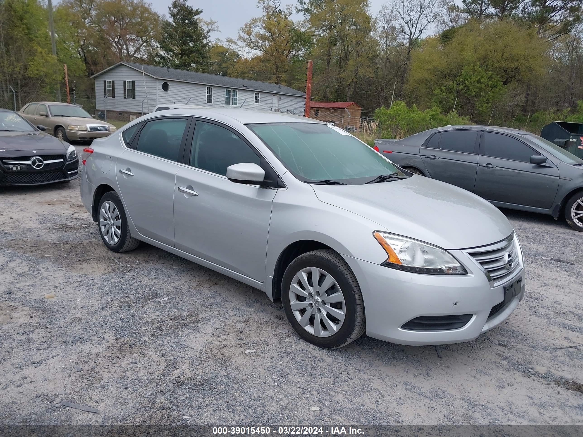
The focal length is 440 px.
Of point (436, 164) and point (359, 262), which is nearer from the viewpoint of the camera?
point (359, 262)

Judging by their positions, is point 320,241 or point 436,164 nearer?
point 320,241

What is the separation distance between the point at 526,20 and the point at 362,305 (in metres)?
44.7

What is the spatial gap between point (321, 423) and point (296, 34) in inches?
2450

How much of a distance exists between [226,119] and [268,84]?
146 ft

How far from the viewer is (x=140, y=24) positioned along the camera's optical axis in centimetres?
5350

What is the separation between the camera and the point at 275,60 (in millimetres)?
59125

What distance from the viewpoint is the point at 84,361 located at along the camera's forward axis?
3.01 meters

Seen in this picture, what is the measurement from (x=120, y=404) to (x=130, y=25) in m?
59.1

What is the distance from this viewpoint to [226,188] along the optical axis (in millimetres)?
3756

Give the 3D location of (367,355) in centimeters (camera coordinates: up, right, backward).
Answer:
(-101, 57, -326)

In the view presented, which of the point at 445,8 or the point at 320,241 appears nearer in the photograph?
the point at 320,241

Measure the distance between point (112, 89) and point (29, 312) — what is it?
3945 centimetres

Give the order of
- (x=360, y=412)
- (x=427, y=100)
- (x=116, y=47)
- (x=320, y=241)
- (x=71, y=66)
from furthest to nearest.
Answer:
(x=116, y=47) → (x=71, y=66) → (x=427, y=100) → (x=320, y=241) → (x=360, y=412)

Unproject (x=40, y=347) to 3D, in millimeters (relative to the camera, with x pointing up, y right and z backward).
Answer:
(-924, -1794, -3152)

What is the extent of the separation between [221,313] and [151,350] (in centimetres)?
76

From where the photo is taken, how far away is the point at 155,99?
35344mm

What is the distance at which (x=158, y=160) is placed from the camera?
441 cm

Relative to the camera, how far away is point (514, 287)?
3.22 meters

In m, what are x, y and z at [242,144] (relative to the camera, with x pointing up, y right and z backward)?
(0.64, -0.42, -3.82)

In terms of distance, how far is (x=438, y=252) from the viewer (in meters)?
2.86

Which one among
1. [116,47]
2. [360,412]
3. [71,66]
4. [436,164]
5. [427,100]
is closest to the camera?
[360,412]

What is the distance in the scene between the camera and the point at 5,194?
314 inches
